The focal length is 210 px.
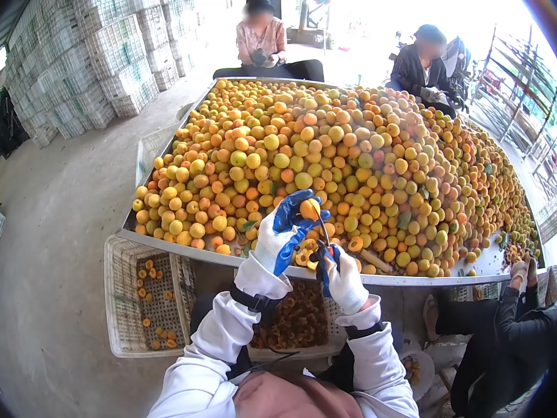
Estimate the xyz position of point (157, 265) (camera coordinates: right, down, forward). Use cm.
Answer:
(-59.6, 28.2, 90.8)

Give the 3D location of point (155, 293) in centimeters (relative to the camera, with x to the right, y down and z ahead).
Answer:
(-57.9, 40.7, 83.3)

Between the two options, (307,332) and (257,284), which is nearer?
(257,284)

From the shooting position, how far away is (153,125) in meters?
1.504

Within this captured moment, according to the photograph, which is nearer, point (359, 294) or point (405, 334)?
point (359, 294)

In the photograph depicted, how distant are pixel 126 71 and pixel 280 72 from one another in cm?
142.4

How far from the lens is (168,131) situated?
1.079 meters

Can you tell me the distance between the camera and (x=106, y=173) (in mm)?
1240

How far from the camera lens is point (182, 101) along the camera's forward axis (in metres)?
1.639

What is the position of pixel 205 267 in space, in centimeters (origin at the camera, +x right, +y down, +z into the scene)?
(-31.9, 26.2, 88.1)

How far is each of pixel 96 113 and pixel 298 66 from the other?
190.2 centimetres

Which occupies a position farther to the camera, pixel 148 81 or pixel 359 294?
pixel 148 81

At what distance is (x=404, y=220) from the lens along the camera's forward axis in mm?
551

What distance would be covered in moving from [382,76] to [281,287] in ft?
7.356

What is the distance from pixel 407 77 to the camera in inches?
38.01

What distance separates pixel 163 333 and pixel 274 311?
0.525 m

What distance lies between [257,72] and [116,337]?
166.1 centimetres

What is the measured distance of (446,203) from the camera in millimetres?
546

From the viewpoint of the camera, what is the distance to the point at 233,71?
1.224 meters

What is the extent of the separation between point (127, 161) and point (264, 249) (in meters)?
1.531

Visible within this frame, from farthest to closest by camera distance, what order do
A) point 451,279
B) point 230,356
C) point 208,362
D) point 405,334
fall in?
point 405,334
point 451,279
point 230,356
point 208,362

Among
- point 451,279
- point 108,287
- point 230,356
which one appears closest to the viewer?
point 230,356

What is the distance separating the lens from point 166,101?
174.9 centimetres
